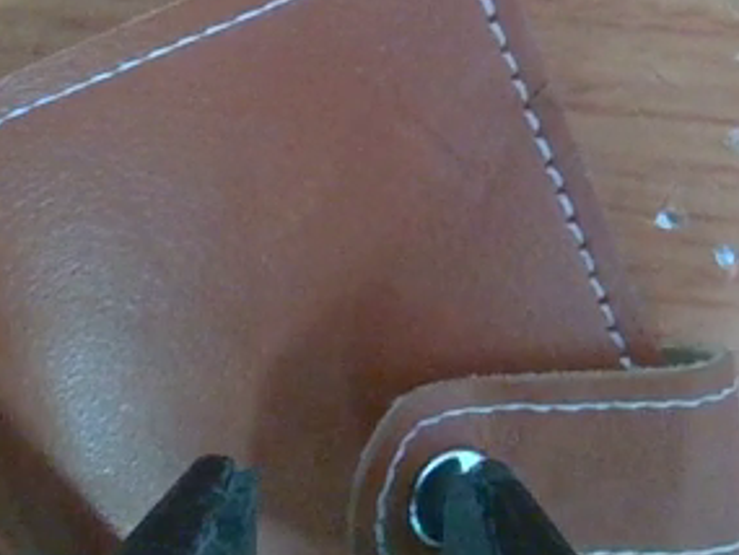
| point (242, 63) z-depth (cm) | 9.9 |
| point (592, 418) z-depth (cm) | 10.2 |
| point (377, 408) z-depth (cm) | 10.6 |
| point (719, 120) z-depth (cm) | 10.7 |
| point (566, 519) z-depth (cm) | 10.3 |
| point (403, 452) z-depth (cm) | 10.1 |
